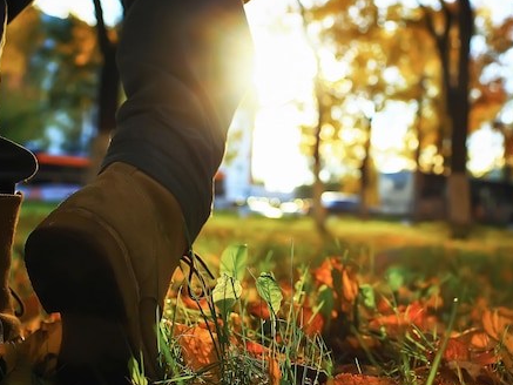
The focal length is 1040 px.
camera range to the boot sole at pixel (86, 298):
104.2 cm
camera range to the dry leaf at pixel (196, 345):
120.6 cm
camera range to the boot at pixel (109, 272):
103.2 cm
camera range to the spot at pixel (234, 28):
129.2 cm
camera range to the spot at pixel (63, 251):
102.1 cm
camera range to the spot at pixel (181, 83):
122.0 cm
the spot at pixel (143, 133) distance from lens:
117.8 cm
